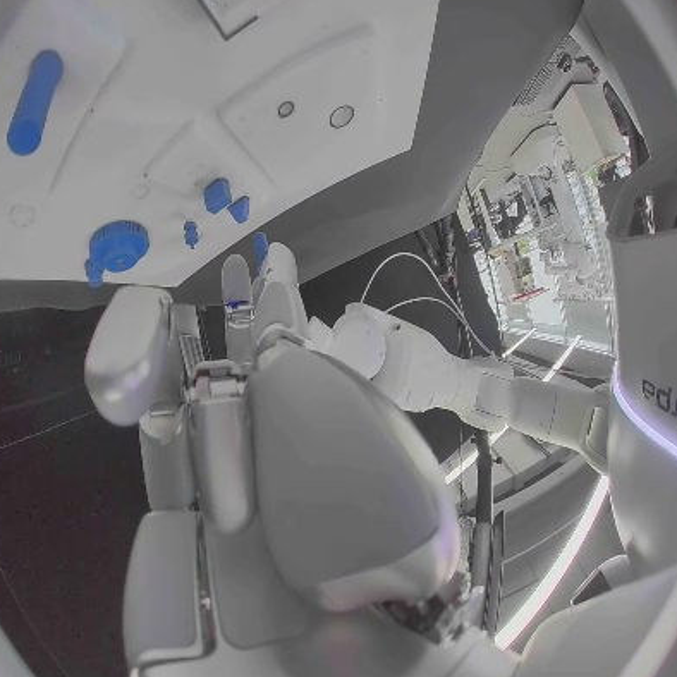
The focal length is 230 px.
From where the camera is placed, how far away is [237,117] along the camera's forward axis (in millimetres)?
123

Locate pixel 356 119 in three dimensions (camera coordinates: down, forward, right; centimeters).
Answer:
(-15.7, 17.2, 1.9)

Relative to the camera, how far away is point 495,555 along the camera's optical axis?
14.46 inches

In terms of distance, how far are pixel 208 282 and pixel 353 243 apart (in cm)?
33.9

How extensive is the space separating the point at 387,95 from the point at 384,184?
0.168 meters

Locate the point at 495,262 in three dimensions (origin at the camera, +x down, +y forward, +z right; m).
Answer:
(-0.907, 2.967, 2.376)

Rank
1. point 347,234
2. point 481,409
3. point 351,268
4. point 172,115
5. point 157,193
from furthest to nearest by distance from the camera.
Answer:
point 351,268, point 347,234, point 481,409, point 157,193, point 172,115

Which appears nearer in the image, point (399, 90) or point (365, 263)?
point (399, 90)

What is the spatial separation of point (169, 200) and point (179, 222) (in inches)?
1.52

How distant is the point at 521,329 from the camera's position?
10.248 feet

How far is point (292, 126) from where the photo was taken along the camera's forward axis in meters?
0.151

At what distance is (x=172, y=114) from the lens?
9.4 centimetres

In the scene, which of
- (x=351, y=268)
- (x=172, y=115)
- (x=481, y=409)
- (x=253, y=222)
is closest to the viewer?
(x=172, y=115)

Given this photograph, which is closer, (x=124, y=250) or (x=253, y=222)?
(x=124, y=250)

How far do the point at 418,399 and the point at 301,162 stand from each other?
296 millimetres

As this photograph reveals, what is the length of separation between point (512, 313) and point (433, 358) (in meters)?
3.867

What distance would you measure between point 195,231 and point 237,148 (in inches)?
3.30

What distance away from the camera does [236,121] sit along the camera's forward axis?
124 millimetres

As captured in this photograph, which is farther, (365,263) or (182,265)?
(365,263)

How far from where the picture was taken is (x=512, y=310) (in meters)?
3.112

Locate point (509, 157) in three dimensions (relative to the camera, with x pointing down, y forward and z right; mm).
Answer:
(-1853, 2178, 2245)

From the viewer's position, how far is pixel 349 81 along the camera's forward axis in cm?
13.1

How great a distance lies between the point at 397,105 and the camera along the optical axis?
0.563 ft
